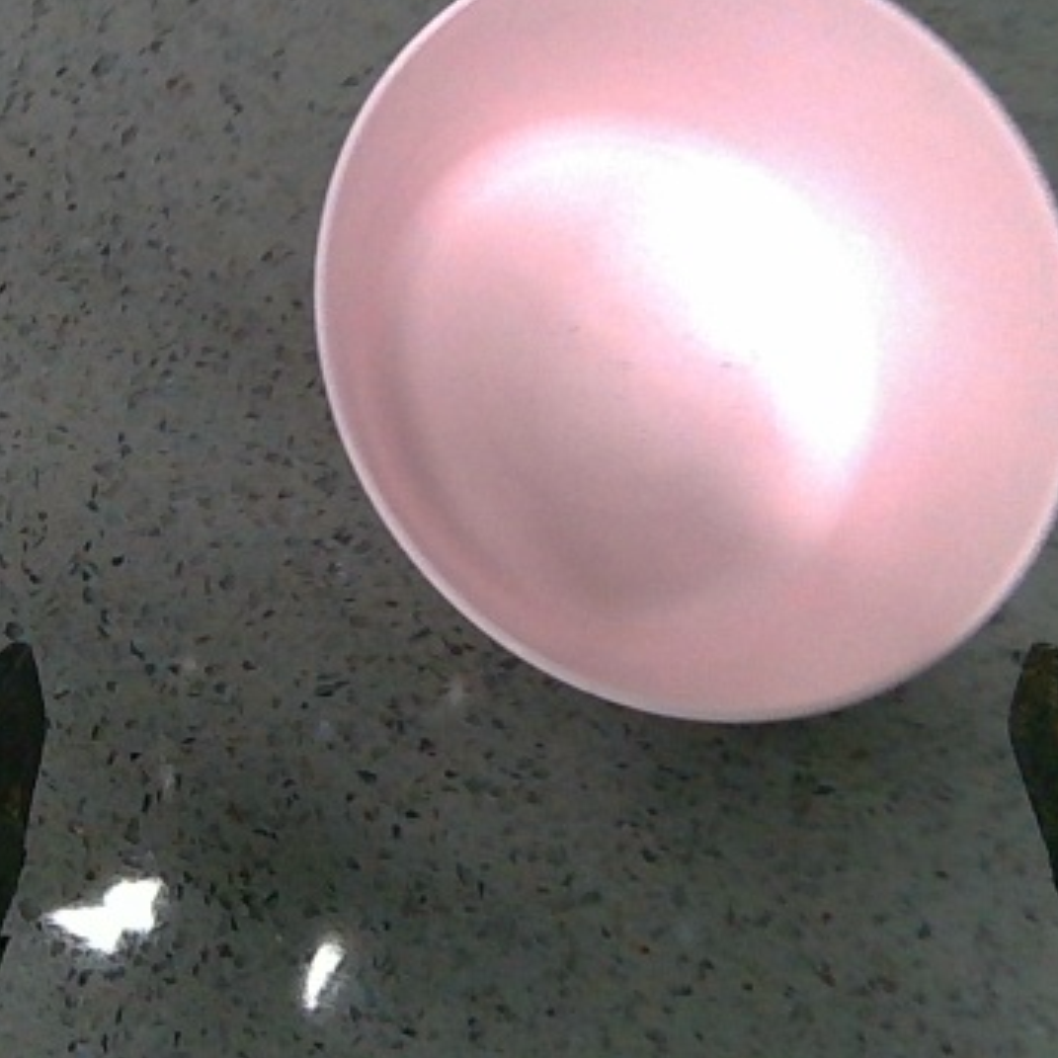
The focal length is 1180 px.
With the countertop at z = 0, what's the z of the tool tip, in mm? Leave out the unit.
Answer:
100
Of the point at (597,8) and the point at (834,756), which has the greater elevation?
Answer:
point at (597,8)
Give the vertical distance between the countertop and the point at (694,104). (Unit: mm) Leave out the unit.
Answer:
16
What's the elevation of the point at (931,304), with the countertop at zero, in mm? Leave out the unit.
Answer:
19
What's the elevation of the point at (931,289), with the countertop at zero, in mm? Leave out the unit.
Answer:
20
